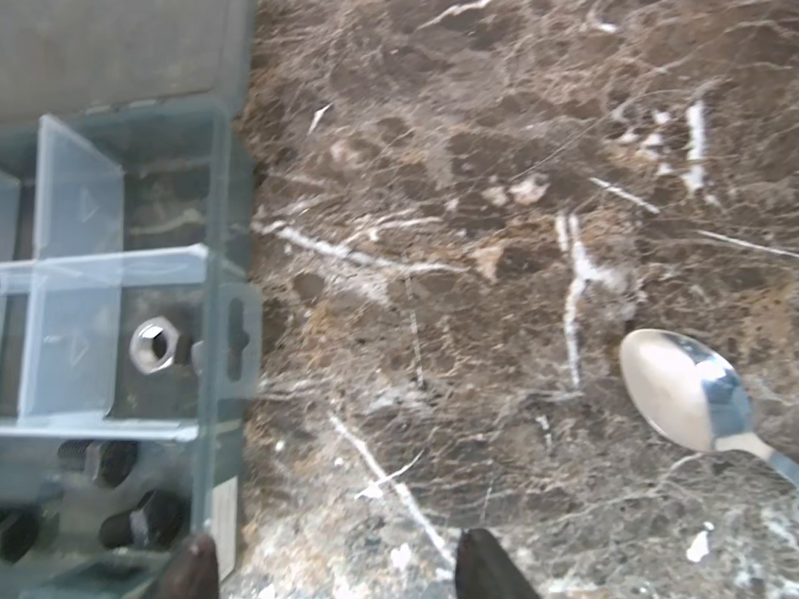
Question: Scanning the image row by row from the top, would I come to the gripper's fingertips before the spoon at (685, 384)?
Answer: No.

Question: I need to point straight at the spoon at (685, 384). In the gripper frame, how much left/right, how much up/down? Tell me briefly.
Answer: Move 13.2 cm to the right and 2.9 cm down.

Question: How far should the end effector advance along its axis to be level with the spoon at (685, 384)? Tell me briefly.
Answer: 8.5 cm or so.

